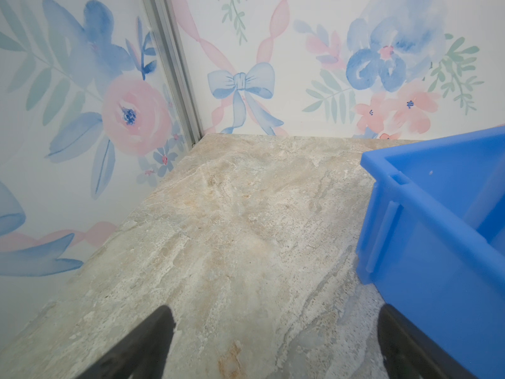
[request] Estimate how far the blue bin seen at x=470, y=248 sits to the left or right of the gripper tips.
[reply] right: 90 mm
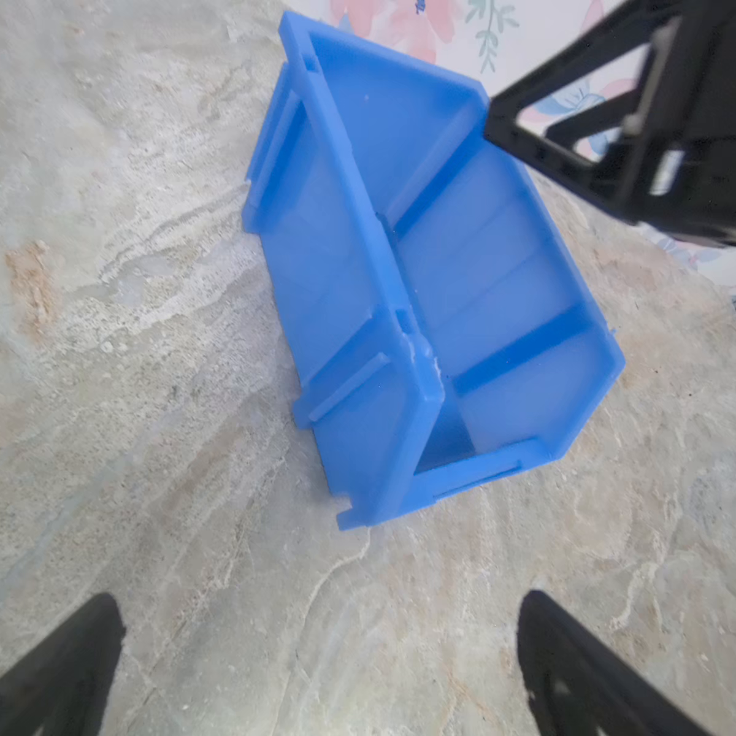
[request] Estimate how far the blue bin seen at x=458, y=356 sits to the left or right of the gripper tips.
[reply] right: 106 mm
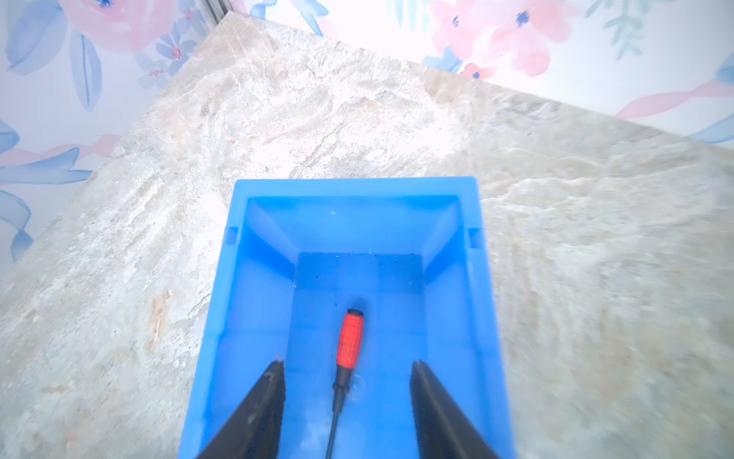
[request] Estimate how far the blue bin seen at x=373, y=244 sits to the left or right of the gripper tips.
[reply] right: 22 mm
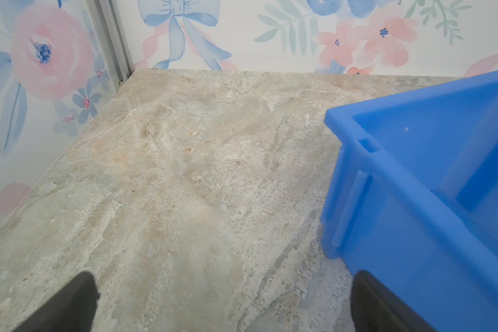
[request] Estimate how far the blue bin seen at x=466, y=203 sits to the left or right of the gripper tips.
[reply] right: 217 mm
